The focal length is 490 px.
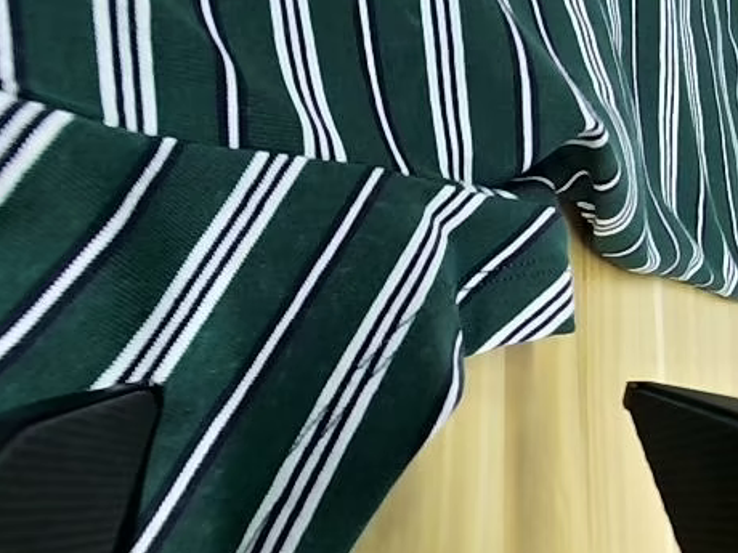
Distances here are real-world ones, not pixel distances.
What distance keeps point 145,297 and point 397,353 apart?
2.33 inches

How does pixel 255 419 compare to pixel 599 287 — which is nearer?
pixel 255 419

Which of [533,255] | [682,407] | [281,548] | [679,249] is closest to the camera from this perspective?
[682,407]

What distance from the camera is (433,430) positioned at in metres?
0.128

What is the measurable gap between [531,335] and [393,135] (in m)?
0.076

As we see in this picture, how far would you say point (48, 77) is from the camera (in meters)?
0.105

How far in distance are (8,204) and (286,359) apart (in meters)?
0.059

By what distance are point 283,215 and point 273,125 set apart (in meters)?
0.025

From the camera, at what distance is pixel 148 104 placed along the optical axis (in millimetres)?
116

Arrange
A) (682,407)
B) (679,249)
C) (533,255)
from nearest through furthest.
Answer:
(682,407)
(533,255)
(679,249)

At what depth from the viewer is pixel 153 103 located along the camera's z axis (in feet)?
0.381

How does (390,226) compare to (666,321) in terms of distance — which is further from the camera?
(666,321)

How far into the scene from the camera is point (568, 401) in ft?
0.528

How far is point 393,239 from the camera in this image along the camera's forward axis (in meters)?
0.129

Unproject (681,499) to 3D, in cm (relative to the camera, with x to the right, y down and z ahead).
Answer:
(5.2, 3.7, 7.5)

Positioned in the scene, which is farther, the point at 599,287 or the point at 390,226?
the point at 599,287

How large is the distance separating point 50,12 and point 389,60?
0.272 ft

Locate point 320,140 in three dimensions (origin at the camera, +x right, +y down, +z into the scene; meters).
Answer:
(-0.013, -0.035, 0.137)

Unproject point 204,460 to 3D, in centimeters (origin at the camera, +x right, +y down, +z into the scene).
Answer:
(-3.5, 3.9, 10.1)

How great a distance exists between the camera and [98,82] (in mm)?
111

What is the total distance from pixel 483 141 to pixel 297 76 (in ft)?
0.196

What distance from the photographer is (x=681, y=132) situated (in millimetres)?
233

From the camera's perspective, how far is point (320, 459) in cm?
11.0
